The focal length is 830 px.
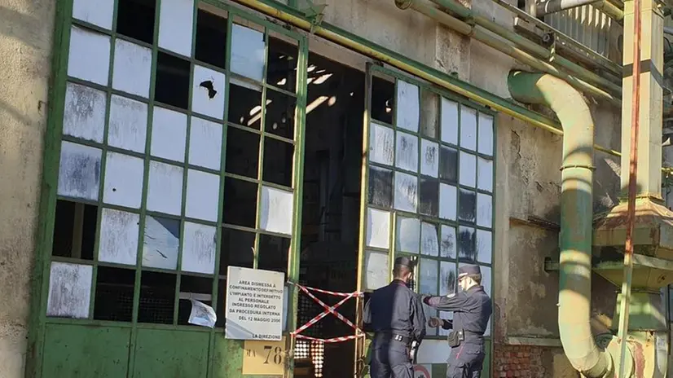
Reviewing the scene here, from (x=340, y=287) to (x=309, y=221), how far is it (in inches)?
48.8

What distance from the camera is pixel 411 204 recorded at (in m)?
9.13

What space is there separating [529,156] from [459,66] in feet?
6.18

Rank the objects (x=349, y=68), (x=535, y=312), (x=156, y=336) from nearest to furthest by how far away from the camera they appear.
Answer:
(x=156, y=336)
(x=349, y=68)
(x=535, y=312)

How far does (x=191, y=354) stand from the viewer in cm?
680

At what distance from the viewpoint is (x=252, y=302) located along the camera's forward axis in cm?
732

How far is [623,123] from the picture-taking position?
10.6 metres

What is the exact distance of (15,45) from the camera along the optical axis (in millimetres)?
5887

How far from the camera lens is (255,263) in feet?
24.2

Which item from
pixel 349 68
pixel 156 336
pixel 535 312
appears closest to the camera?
pixel 156 336

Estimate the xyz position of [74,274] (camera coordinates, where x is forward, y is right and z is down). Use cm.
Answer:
(602, -190, 62)

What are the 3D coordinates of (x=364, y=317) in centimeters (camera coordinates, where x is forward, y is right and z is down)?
(809, 27, 125)

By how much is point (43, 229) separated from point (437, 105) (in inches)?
202

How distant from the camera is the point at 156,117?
672 cm

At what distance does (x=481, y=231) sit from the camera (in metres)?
10.1

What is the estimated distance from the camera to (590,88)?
11.7m

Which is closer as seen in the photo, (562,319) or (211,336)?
(211,336)

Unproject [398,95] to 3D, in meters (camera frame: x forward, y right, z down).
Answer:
(9.10, 0.68, -1.02)

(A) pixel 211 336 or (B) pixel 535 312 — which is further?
(B) pixel 535 312

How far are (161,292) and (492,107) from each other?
5300 mm

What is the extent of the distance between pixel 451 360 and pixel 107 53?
14.5ft

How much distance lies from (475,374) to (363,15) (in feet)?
12.8

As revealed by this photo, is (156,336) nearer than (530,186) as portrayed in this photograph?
Yes
